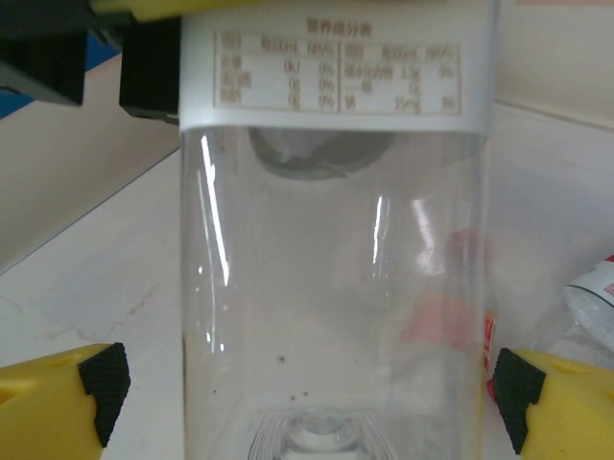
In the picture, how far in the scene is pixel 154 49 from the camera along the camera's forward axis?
111mm

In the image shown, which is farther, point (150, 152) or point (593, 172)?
point (150, 152)

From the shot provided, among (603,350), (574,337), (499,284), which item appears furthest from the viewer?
(499,284)

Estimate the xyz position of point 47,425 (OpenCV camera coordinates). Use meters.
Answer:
(-0.047, 0.035, 0.068)

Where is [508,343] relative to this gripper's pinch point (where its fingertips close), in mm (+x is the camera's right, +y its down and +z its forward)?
(167, 60, 215)

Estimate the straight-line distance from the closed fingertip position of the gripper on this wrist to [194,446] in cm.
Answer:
26.4

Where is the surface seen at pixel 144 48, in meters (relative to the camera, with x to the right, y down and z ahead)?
(-0.048, -0.054, 0.111)

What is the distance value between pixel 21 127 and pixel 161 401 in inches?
16.05

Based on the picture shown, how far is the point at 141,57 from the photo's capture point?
4.38 inches

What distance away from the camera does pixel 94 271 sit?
450 millimetres

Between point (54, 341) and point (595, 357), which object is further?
point (54, 341)

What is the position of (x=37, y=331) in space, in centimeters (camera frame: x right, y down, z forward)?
(-29.3, 11.1, 40.9)

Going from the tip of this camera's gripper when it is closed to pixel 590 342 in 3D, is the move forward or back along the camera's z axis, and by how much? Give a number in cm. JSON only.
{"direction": "forward", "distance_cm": 18.3}

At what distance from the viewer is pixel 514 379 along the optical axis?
8.6 centimetres

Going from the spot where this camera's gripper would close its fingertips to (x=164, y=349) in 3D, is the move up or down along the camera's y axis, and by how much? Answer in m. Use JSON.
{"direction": "down", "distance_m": 0.083}

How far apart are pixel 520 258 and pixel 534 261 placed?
12mm

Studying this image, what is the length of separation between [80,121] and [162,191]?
0.528ft

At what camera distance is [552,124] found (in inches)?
18.18

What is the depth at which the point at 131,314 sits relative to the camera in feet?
1.31

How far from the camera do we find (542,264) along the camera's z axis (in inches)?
13.64

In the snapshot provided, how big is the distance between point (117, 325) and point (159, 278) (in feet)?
0.21

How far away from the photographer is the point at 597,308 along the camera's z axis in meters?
0.27

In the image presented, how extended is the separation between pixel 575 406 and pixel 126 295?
16.94 inches

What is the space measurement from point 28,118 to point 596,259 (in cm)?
66.9

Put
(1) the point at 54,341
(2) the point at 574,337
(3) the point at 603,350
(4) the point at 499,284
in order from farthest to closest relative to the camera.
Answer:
(1) the point at 54,341 > (4) the point at 499,284 > (2) the point at 574,337 > (3) the point at 603,350

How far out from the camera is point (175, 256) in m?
0.44

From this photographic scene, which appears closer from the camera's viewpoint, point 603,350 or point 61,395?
point 61,395
